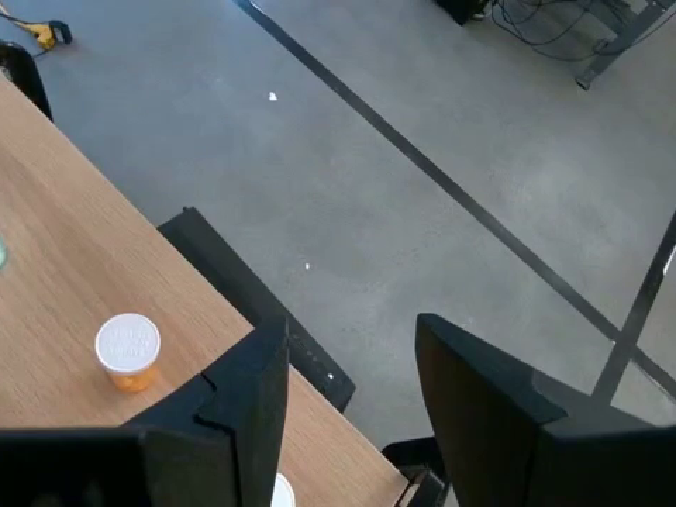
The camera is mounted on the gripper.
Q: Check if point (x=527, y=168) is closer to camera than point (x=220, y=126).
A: No
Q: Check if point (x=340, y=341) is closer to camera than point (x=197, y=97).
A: Yes
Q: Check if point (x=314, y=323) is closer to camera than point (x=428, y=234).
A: Yes
